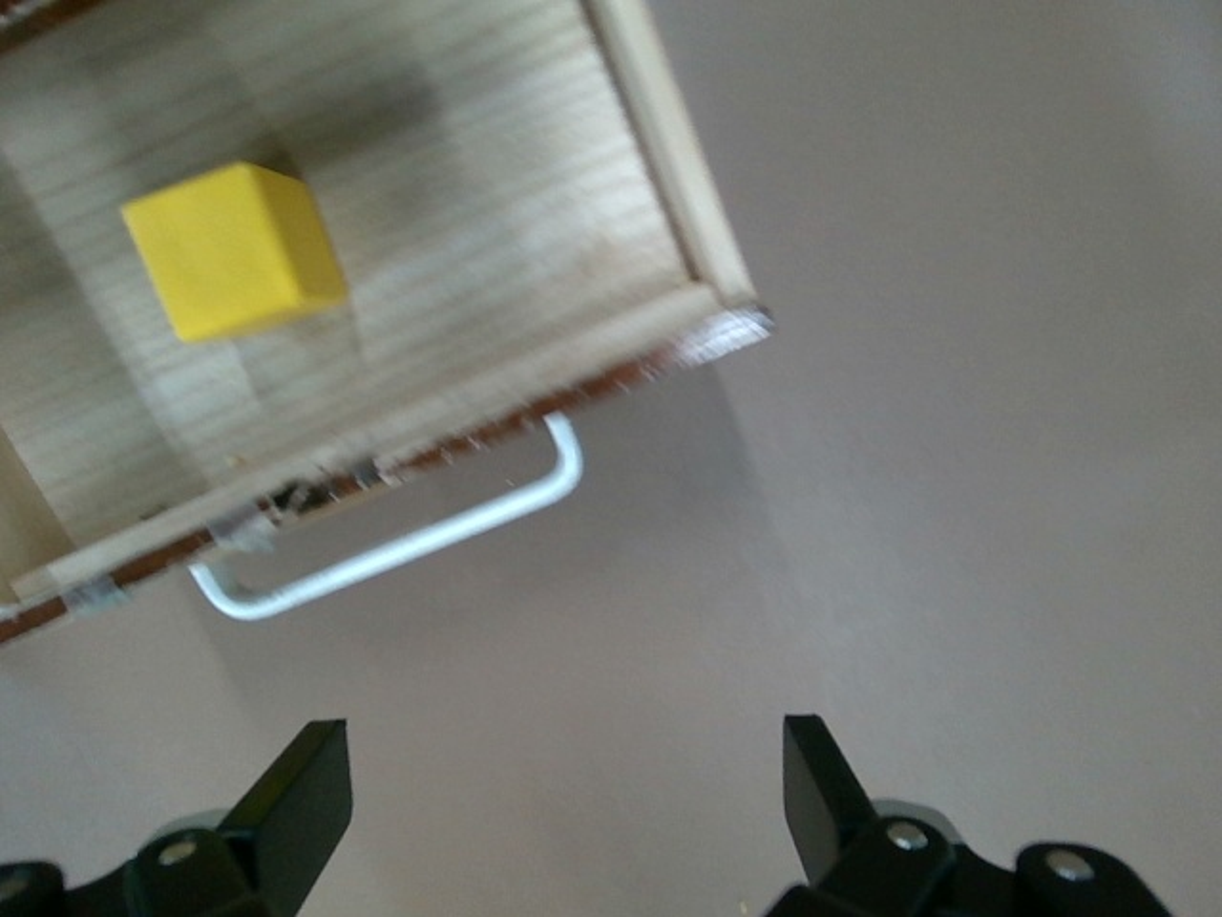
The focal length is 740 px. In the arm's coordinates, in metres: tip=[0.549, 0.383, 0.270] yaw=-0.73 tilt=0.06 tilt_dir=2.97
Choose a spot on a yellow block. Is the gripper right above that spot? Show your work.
Yellow block: at (231, 239)
Where the gripper would land: (617, 495)
Error right in the image ≈ -0.124 m
Error up in the image ≈ 0.122 m
Image right, in the arm's axes = (cos(yaw), sin(yaw)) = (cos(-0.73), sin(-0.73)) = (0.745, -0.667)
Image up, in the arm's axes = (-sin(yaw), cos(yaw)) = (0.667, 0.745)
Move = error right · image right + error up · image up = -0.124 · (0.745, -0.667) + 0.122 · (0.667, 0.745) = (-0.011, 0.174) m
New position = tip + move = (0.549, 0.383) + (-0.011, 0.174) = (0.538, 0.557) m
Distance to move = √((-0.011)² + 0.174²) = 0.174 m
Lined up (within 0.02 m)? 0.174 ≥ 0.02, so no
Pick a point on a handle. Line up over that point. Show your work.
Handle: at (222, 591)
Where the gripper would land: (617, 495)
Error right in the image ≈ -0.154 m
Error up in the image ≈ -0.012 m
Image right, in the arm's axes = (cos(yaw), sin(yaw)) = (cos(-0.73), sin(-0.73)) = (0.745, -0.667)
Image up, in the arm's axes = (-sin(yaw), cos(yaw)) = (0.667, 0.745)
Move = error right · image right + error up · image up = -0.154 · (0.745, -0.667) + (-0.012) · (0.667, 0.745) = (-0.123, 0.094) m
New position = tip + move = (0.549, 0.383) + (-0.123, 0.094) = (0.426, 0.477) m
Distance to move = √((-0.123)² + 0.094²) = 0.155 m
Already lined up (within 0.02 m)? 0.155 ≥ 0.02, so no
